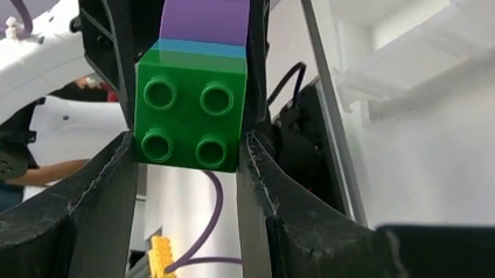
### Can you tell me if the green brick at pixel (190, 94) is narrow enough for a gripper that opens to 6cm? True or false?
True

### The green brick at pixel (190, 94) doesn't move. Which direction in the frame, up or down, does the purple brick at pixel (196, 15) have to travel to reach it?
down

